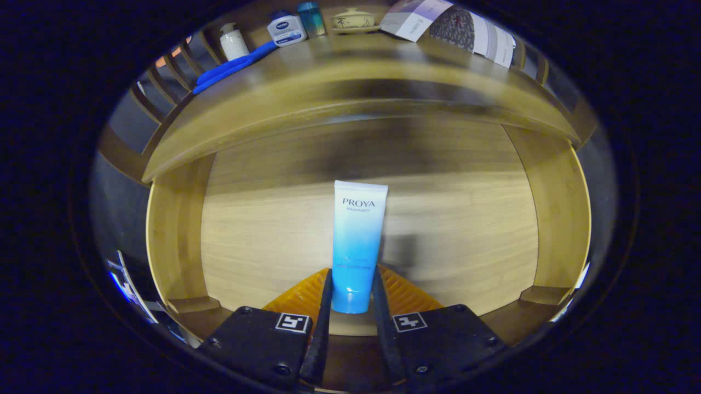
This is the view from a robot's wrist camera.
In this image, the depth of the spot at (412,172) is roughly 17.4 cm.
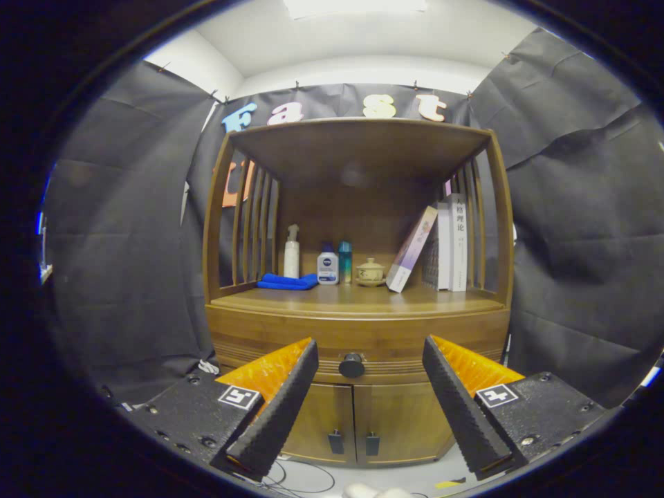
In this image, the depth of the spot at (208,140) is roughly 116.5 cm.
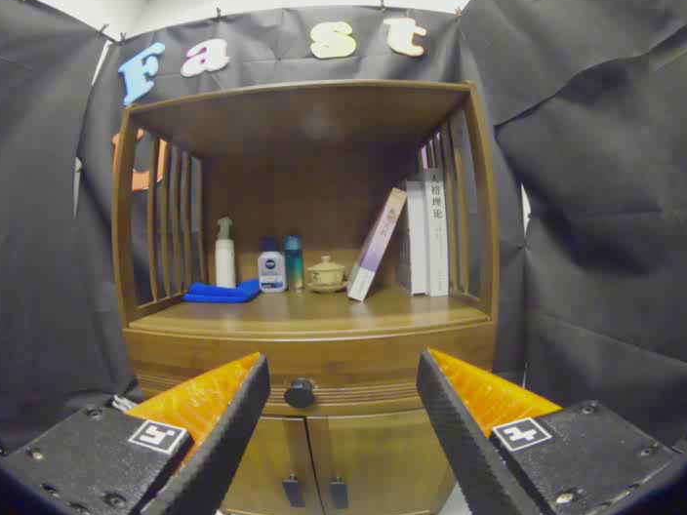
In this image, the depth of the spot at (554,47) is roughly 56.5 cm.
